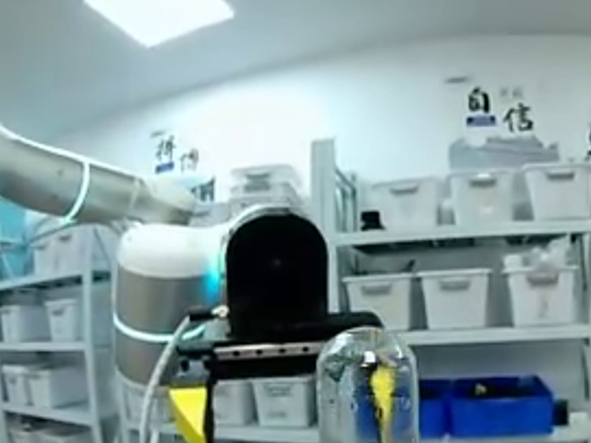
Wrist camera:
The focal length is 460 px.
**How far away does point (448,49) sit from the point where this was shot?**
2.49 m

**Can you estimate how far point (432,193) is from point (448,49)?**
1.12 m

**From this vantage point, how far off is point (424,103)?**
2.46 m

**From the camera, how far is point (432,193)?**
1.90 m

**Please tell me the depth of point (502,201) as seen from the camera.**
1.74 m

**So how far is point (502,201) from point (99,328)?**
2.20 m

